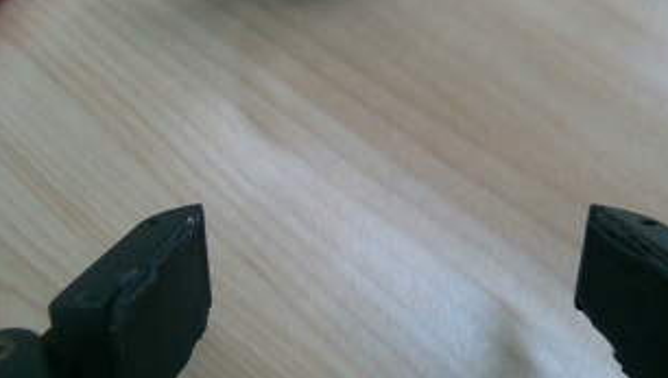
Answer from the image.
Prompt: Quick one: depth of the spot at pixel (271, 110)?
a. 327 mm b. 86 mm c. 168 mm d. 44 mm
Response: c

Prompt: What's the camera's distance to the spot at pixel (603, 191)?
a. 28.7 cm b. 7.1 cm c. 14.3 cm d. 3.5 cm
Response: c

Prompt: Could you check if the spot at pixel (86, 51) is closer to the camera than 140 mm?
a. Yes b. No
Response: b

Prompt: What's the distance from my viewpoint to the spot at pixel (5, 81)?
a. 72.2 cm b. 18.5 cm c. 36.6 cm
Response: b

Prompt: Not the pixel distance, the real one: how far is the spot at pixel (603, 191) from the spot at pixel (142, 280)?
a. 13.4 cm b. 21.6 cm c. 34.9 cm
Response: a

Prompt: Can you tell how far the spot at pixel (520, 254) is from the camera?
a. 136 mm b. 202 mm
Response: a

